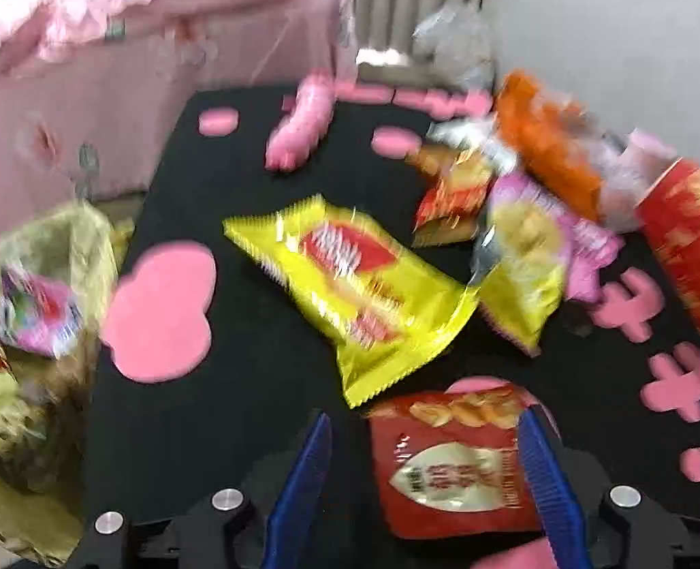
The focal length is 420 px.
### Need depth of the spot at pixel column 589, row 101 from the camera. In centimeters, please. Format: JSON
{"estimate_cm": 101.1}

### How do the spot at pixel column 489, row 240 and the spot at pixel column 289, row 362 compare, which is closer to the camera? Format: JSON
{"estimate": "spot at pixel column 289, row 362"}

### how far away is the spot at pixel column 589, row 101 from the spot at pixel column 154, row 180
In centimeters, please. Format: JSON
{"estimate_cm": 120.1}

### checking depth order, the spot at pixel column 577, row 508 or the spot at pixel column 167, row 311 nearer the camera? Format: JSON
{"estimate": "spot at pixel column 577, row 508"}

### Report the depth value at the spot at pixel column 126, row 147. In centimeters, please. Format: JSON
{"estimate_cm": 57.7}

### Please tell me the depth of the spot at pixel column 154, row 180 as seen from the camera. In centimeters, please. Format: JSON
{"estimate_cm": 29.2}

